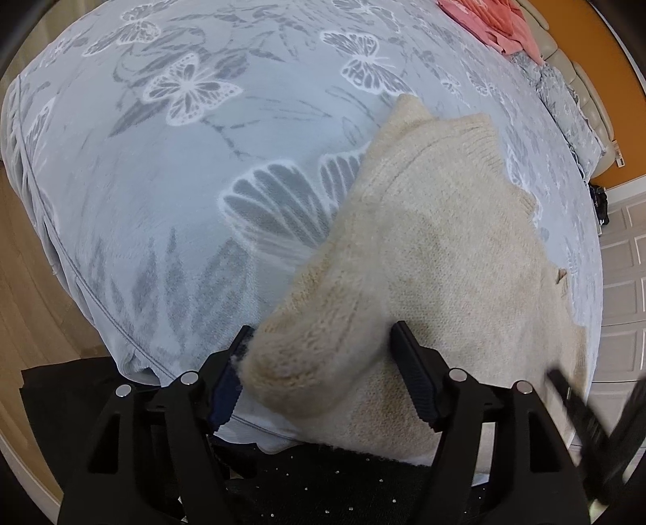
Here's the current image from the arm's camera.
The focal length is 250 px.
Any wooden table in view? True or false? false
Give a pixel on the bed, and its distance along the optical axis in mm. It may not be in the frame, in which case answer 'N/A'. 161,170, 102 millimetres
